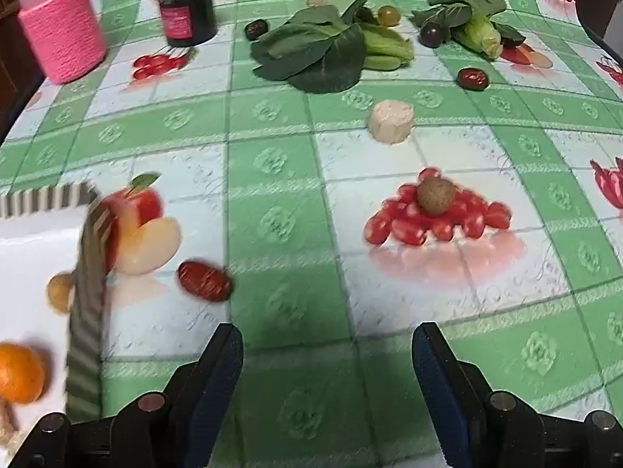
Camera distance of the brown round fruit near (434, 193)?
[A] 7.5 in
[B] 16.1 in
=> A
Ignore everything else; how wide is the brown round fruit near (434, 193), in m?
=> 0.021 m
